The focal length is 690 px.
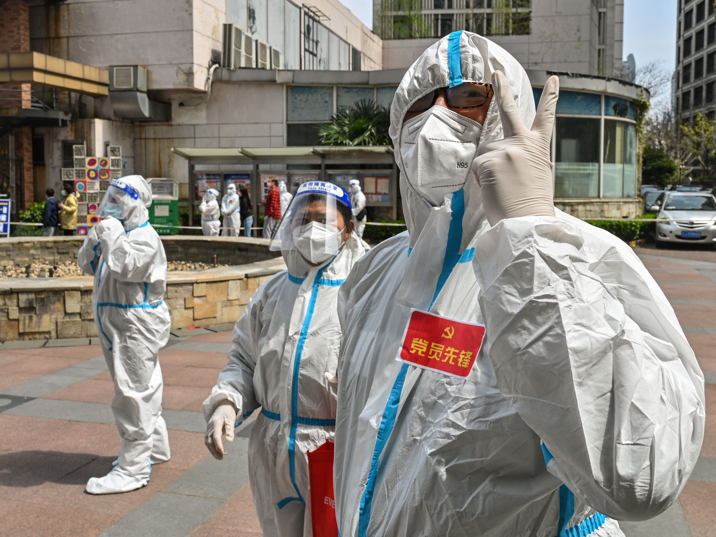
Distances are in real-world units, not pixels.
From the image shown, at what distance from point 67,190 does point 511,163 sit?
1952 centimetres

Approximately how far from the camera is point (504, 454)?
1258 mm

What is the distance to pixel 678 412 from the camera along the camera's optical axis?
1117 millimetres

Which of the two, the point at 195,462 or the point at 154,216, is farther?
the point at 154,216

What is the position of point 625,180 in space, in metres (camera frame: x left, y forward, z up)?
(-9.34, 23.98, 3.07)

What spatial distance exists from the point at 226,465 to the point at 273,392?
2.19m

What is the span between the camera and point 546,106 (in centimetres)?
127

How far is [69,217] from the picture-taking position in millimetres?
18126

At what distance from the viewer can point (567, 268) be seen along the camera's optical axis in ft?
3.62

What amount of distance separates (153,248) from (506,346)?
410 centimetres

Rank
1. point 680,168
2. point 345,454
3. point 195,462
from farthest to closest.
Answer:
point 680,168, point 195,462, point 345,454

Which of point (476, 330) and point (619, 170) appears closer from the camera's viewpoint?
point (476, 330)

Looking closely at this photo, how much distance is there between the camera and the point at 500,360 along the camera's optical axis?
1139 millimetres

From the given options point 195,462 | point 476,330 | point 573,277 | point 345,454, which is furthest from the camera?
point 195,462

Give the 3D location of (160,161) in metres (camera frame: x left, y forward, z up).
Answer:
(6.73, 23.88, 3.65)

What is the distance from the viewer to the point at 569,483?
1115mm

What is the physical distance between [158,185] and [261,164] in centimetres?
341

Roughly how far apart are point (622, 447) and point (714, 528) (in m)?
3.31

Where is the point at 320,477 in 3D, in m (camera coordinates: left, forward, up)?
(0.13, 2.38, -0.72)

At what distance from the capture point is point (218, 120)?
2369cm

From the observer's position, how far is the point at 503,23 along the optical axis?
3468cm

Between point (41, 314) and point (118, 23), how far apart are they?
16990mm
